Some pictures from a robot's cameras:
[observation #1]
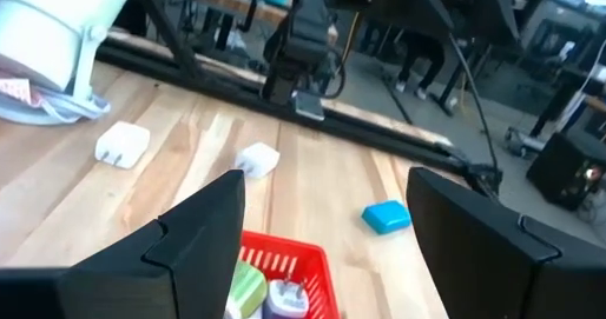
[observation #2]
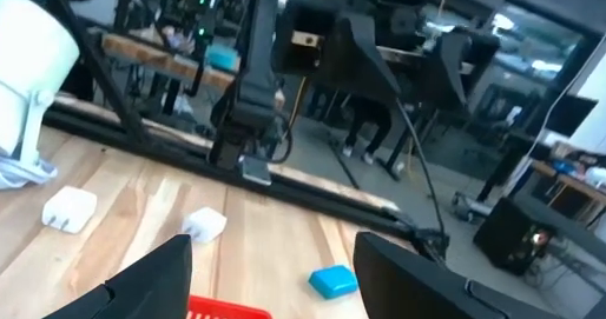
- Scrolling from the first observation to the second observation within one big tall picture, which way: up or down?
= up
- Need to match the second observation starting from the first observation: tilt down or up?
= up
